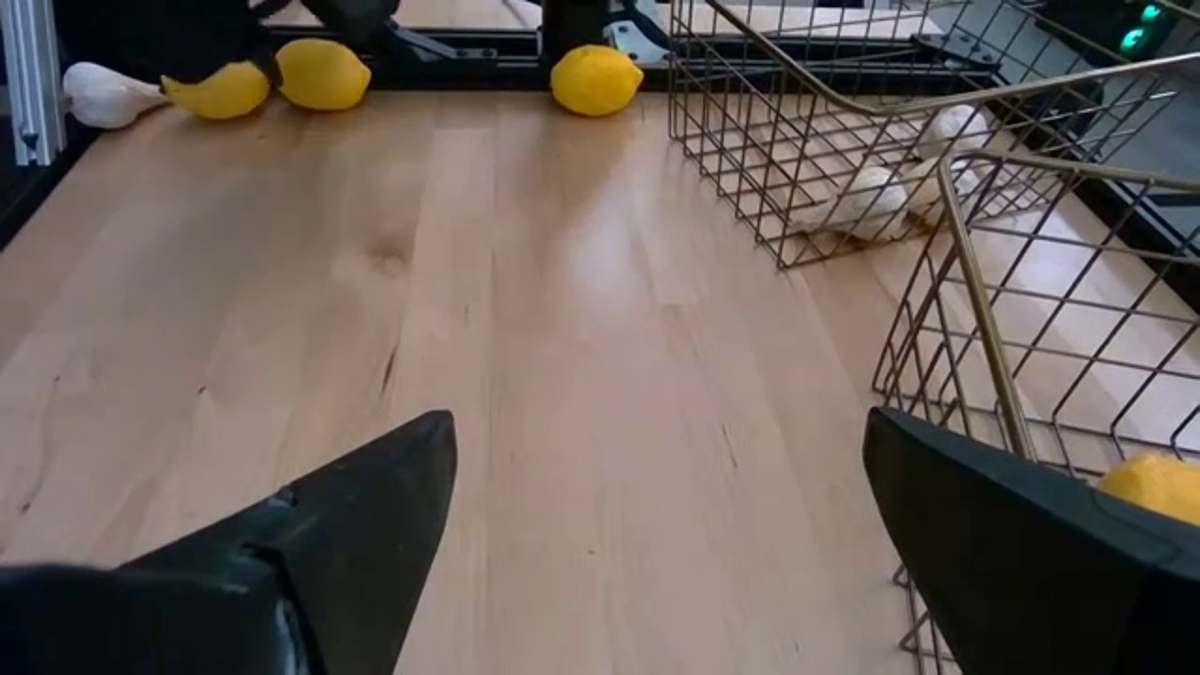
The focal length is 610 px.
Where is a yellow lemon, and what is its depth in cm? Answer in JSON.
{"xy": [597, 75], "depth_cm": 46.6}
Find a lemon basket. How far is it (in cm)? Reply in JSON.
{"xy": [1039, 357], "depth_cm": 34.3}
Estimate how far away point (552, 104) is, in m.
0.498
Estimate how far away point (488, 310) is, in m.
0.341
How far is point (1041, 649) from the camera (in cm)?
6.8
